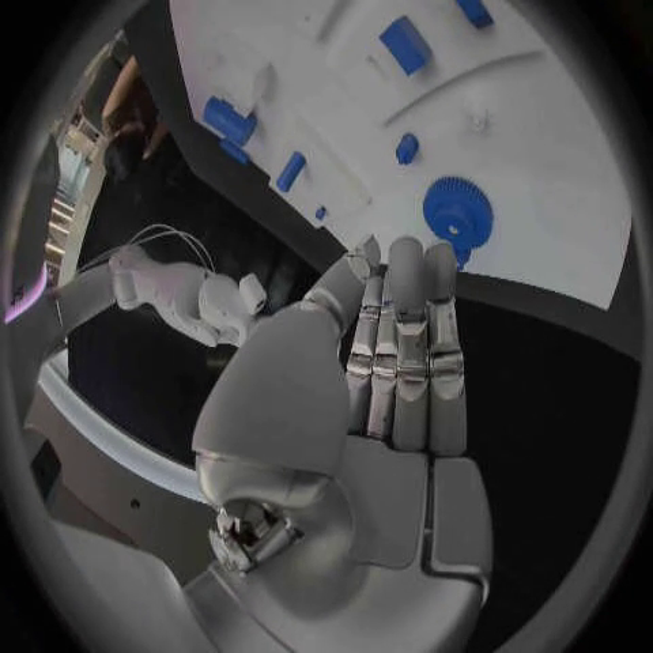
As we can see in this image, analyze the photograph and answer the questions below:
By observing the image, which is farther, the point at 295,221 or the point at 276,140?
the point at 295,221

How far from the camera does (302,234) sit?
45.2 centimetres

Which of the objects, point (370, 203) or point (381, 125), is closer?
point (381, 125)

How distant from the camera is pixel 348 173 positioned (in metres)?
0.169

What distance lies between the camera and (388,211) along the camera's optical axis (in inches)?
7.57

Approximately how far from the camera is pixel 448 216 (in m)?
0.119

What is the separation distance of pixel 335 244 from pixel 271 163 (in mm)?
195

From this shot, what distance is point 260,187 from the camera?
330mm

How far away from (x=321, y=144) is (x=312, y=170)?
3.9cm

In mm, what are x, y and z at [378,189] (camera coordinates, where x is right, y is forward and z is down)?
(52, 169, -114)

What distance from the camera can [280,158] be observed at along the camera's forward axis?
0.650ft

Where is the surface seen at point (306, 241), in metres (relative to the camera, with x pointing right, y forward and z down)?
(-0.060, 0.478, -0.183)

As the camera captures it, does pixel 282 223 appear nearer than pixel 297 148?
No

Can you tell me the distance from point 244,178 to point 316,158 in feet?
0.876

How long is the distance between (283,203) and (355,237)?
17.3 centimetres

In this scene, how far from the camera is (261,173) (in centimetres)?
27.9

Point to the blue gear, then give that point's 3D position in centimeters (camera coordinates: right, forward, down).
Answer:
(456, 210), at (9.7, 11.1, -7.1)

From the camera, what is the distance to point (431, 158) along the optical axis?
0.338 feet
